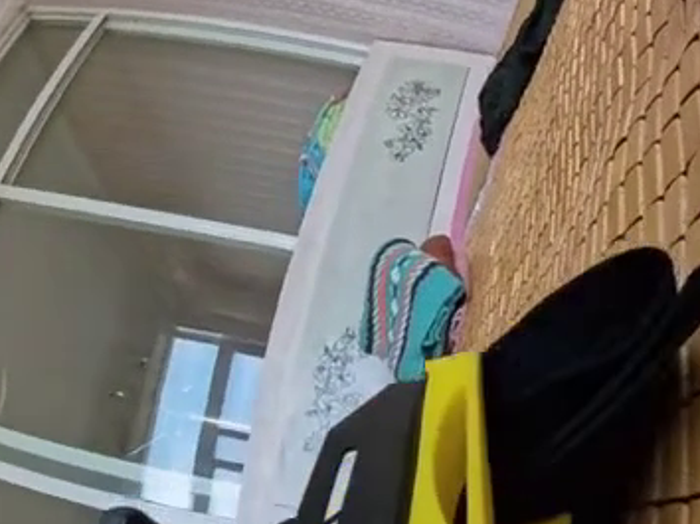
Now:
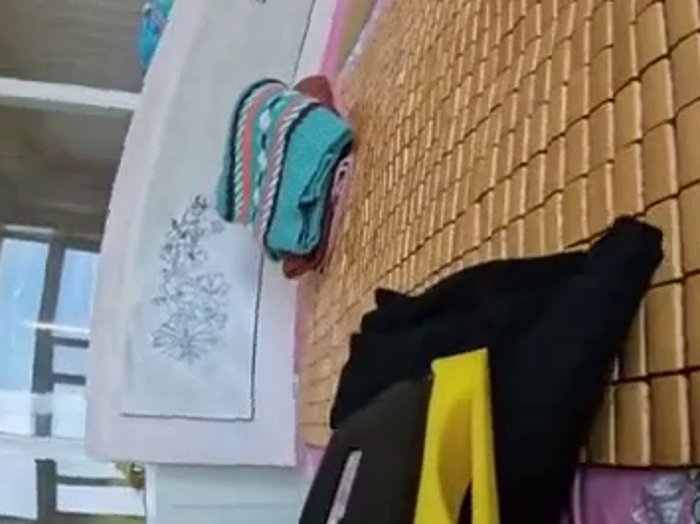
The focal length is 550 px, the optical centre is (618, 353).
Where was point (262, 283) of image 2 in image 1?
hidden
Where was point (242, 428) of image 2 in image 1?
hidden
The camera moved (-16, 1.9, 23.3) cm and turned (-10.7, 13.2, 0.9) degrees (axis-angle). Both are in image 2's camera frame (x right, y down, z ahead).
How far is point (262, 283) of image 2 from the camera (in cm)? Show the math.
Match in image 1: hidden, so can't triangulate
Depth ≈ 113.9 cm
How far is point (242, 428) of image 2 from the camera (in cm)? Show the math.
Match in image 1: hidden, so can't triangulate
Depth ≈ 110.6 cm
